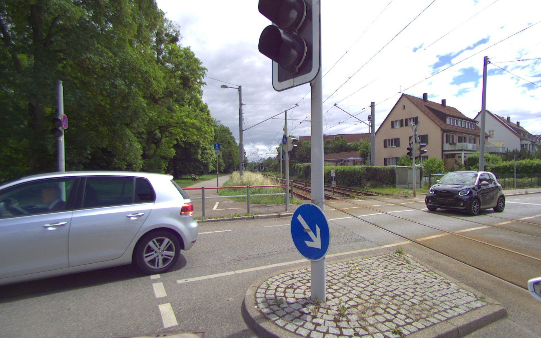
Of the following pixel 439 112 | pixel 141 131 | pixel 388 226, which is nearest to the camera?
pixel 388 226

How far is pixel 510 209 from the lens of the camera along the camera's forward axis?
34.0ft

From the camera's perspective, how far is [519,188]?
23.0 metres

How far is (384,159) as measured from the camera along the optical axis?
4436 cm

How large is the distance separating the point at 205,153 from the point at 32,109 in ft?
87.1

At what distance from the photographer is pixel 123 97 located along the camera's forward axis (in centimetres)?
1086

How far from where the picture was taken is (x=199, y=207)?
443cm

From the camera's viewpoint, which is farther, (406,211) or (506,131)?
(506,131)

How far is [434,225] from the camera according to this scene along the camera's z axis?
24.6 ft

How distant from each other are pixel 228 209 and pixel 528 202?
1347cm

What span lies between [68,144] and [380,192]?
58.7ft

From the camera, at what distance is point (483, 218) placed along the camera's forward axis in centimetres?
878

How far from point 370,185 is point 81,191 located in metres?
20.8

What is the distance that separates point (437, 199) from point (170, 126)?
26178 mm

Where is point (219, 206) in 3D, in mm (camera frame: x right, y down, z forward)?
(-2039, 1306, 10613)

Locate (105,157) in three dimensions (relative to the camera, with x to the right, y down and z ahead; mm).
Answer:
(-16794, -1349, 27878)

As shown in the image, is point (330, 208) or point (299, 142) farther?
point (299, 142)

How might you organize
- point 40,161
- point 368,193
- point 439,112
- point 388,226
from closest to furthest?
point 388,226
point 40,161
point 368,193
point 439,112

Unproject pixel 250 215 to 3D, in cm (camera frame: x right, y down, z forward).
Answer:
(-72, 144, 930)

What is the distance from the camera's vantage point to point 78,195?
157 inches

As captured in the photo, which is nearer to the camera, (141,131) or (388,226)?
(388,226)

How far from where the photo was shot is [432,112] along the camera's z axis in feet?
136

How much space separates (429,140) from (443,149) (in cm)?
208
